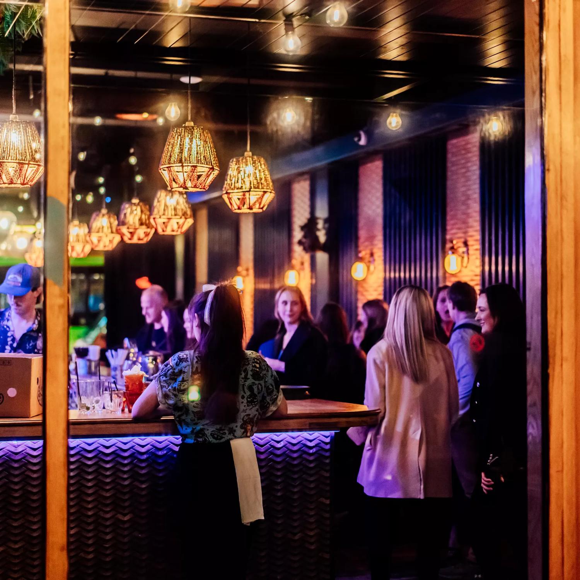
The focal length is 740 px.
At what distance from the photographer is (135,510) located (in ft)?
11.8

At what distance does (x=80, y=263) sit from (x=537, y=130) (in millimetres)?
2146

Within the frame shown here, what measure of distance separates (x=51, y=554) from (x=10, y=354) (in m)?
1.24

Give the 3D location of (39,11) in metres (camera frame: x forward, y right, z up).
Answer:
(3.20, -1.09, 1.21)

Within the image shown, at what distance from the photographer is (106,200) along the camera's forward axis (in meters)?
14.2

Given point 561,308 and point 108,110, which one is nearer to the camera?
point 561,308

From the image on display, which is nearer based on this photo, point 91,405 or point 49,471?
point 49,471

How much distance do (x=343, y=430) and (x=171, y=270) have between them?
12.0 m

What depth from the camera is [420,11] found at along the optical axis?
4.68 meters

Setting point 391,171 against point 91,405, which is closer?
point 91,405

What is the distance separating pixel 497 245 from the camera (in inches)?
323

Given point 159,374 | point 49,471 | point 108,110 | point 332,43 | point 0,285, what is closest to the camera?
point 49,471

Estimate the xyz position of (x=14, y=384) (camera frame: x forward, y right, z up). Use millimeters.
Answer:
(3205, -1200, -413)

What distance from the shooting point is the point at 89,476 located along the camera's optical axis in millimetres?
3533

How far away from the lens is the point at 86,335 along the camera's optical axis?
42.3 feet

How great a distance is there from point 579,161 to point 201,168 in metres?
2.31

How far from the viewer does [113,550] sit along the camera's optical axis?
11.7 feet

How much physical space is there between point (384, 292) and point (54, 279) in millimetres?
8611

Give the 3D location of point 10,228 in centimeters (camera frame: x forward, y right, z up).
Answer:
(1024, -389, 86)

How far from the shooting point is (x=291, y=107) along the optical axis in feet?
24.5

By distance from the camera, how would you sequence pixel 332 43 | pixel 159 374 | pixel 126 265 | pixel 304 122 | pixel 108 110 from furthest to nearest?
pixel 126 265
pixel 304 122
pixel 108 110
pixel 332 43
pixel 159 374

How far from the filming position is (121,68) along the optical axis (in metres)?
5.93

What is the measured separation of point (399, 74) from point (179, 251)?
11.3 metres
